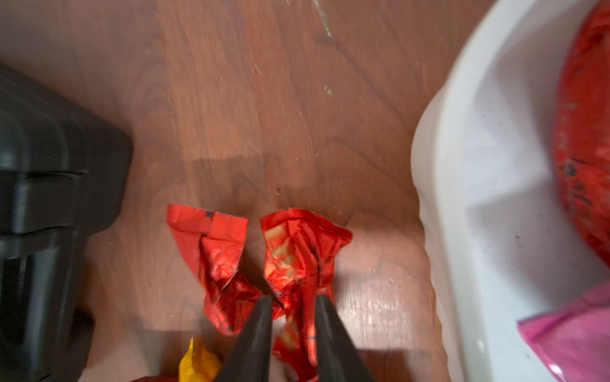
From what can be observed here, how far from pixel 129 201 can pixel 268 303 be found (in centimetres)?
14.0

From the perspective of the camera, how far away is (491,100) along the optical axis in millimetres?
99

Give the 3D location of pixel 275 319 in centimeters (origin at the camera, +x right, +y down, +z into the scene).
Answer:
(-1.2, 7.2, 12.7)

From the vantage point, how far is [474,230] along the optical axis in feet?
0.35

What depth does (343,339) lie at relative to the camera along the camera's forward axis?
6.2cm

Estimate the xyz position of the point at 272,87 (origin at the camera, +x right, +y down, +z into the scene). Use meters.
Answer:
(-0.013, -0.054, 0.123)

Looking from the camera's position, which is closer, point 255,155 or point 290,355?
point 290,355

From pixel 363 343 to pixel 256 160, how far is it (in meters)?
0.12

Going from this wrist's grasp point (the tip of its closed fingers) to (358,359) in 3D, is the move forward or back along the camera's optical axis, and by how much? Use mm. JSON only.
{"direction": "back", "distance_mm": 40}

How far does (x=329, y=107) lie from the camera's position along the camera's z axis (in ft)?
0.39

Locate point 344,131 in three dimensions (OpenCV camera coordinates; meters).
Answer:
(0.027, -0.029, 0.118)

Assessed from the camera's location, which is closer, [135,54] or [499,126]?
[499,126]

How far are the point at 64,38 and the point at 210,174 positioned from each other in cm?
14.0

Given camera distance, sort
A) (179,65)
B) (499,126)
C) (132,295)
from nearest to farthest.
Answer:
1. (499,126)
2. (179,65)
3. (132,295)

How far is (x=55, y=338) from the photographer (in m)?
0.15

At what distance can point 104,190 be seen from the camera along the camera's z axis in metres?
0.14

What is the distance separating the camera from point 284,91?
0.12 m

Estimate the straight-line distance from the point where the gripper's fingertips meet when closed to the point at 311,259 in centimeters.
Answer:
2.3

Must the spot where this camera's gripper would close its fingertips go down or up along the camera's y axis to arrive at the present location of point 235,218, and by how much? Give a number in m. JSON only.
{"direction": "up", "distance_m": 0.037}

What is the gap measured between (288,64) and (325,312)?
0.375ft

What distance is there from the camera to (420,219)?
4.51 inches

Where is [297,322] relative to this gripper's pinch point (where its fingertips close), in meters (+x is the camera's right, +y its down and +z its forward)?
(0.000, 0.014, 0.016)

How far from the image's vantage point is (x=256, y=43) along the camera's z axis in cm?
12.1

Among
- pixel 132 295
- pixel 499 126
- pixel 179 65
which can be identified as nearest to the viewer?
pixel 499 126

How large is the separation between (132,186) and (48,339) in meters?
0.11

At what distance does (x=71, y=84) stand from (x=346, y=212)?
21.0cm
